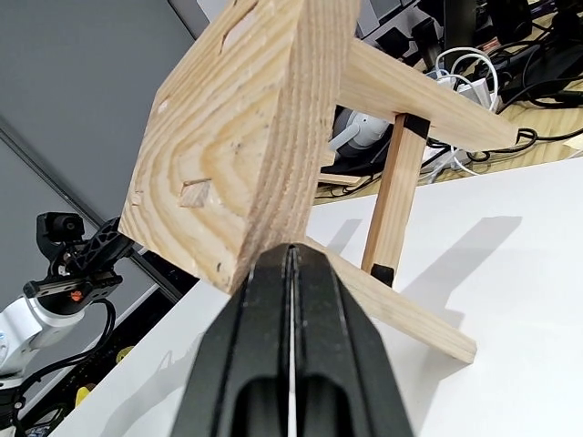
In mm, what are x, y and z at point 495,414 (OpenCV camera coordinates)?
(137, 121, 184)

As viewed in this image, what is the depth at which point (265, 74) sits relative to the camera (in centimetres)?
11.1

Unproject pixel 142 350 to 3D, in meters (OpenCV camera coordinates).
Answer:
(-0.316, 0.248, 0.590)

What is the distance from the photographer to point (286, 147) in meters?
0.104

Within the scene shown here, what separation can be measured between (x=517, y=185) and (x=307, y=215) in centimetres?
35.6

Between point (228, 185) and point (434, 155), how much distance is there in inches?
18.46

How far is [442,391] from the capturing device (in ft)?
0.703

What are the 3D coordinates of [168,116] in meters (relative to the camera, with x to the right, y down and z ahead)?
(-0.088, -0.085, 0.199)

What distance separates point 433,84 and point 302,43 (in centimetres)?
9.9

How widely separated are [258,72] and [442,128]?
138 mm

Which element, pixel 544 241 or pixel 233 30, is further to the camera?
pixel 544 241

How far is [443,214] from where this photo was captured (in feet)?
1.231

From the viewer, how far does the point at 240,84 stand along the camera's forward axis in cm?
12.5

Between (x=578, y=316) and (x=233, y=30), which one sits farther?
(x=578, y=316)

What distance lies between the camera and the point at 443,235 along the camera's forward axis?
34.6 centimetres

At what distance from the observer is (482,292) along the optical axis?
0.849 ft

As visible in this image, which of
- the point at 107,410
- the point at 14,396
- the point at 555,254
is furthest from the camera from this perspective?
the point at 107,410

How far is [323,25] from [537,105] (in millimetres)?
541

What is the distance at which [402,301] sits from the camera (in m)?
0.162

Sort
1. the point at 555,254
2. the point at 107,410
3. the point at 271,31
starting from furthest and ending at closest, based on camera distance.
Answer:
the point at 107,410 > the point at 555,254 > the point at 271,31

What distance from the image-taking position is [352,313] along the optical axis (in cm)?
6.7

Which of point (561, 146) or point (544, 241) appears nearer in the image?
point (544, 241)

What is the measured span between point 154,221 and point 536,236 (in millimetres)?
340
